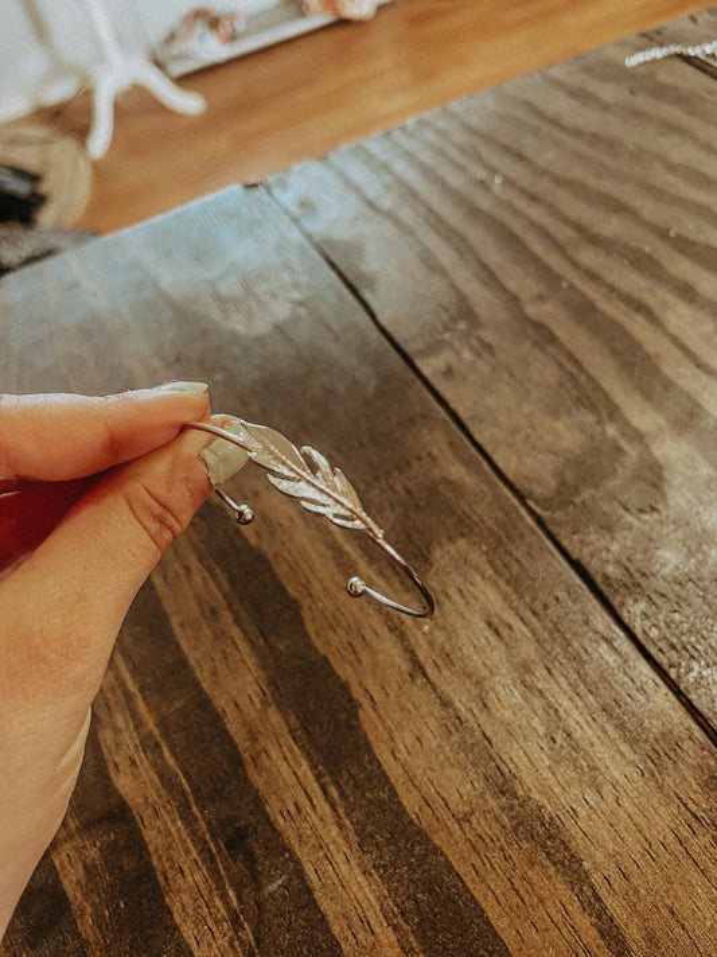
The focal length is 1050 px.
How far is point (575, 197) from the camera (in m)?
0.28
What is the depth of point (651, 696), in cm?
19.4
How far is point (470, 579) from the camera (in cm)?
21.3
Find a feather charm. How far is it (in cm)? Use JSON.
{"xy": [303, 477], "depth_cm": 20.9}
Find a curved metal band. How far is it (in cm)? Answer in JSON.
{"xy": [366, 525], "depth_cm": 20.8}
